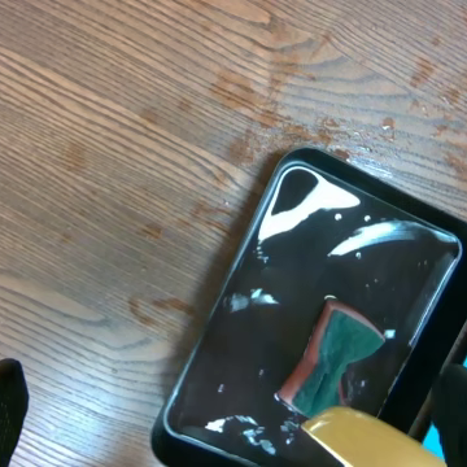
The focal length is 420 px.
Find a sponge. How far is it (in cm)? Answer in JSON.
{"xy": [347, 339], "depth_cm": 35.9}
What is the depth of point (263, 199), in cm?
34.4
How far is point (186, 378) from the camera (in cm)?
35.8
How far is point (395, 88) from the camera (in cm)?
34.8
